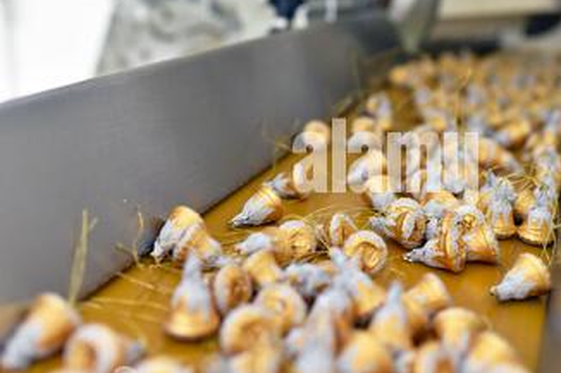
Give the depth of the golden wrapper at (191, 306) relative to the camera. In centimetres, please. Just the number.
48.8
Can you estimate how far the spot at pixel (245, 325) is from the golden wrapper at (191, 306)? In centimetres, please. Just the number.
3.1
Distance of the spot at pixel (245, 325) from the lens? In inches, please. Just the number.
18.5
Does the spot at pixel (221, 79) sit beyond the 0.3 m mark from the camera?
Yes.
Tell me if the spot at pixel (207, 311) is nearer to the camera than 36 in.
Yes.
